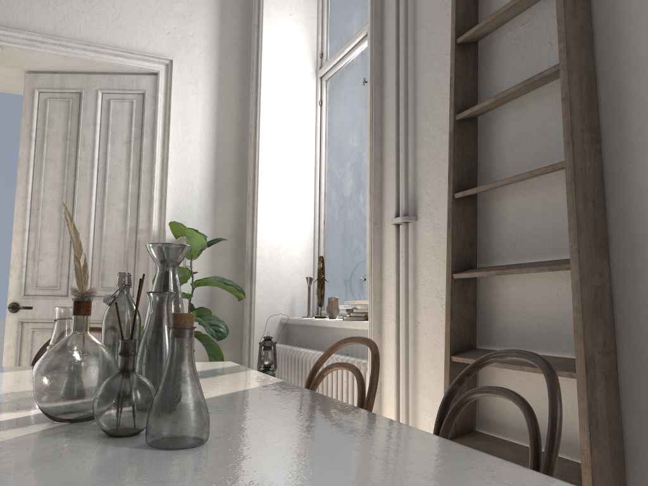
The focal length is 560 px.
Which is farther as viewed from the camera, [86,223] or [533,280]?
[86,223]

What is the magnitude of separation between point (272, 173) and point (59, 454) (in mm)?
3537

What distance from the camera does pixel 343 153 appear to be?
13.3 feet

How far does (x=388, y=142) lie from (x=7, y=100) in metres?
42.8

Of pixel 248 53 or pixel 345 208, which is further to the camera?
pixel 248 53

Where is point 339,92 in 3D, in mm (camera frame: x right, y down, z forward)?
(116, -1157, 4185)

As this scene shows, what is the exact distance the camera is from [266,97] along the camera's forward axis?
4.31 metres

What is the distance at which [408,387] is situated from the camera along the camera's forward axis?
2111mm

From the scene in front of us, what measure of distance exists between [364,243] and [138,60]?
2.29 metres

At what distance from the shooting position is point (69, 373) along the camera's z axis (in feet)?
3.40

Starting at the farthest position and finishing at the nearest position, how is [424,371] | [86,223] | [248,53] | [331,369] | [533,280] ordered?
[248,53] > [86,223] > [424,371] > [331,369] > [533,280]

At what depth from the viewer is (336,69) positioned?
4.23 meters

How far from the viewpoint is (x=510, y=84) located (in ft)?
5.68

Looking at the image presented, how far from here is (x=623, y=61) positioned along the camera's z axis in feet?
4.49

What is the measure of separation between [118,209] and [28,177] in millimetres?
723

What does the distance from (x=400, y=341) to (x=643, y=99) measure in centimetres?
125

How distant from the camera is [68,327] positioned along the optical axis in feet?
4.90

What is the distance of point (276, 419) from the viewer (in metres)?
1.13

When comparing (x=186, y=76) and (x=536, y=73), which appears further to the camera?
(x=186, y=76)

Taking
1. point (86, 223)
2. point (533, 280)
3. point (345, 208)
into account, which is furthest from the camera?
point (86, 223)

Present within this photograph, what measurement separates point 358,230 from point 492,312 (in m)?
2.06

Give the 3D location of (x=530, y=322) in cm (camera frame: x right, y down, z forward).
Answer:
(59, 21, 160)

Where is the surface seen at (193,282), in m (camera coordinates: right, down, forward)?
(-0.90, 0.24, 3.89)
